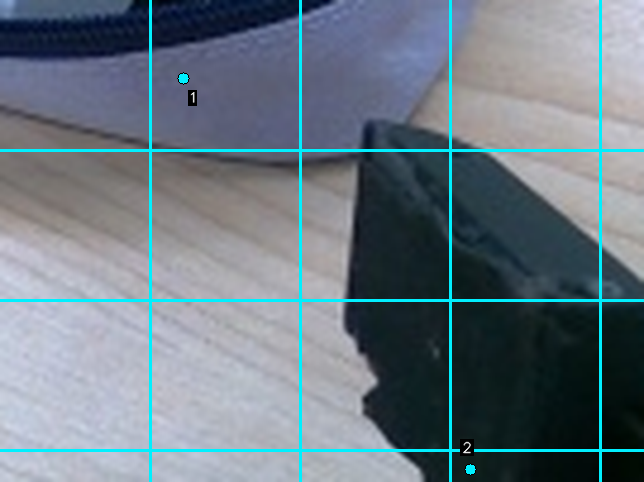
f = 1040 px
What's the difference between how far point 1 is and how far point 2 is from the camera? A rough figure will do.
7 cm
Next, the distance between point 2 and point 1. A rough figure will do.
9 cm
